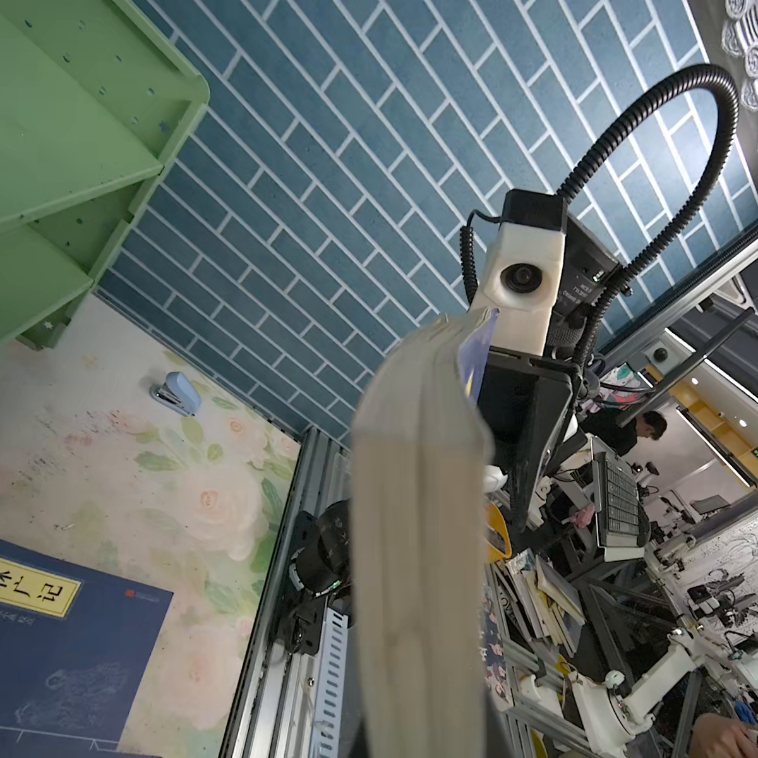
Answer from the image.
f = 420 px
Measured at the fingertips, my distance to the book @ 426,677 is 1.3 in.
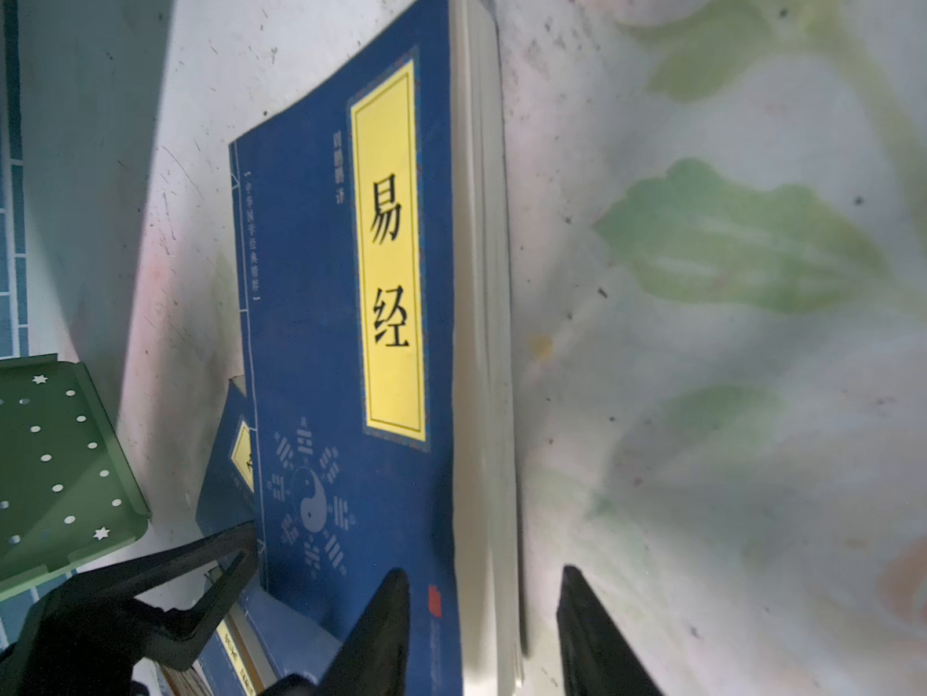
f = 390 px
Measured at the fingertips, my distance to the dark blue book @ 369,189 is 4.1 in.
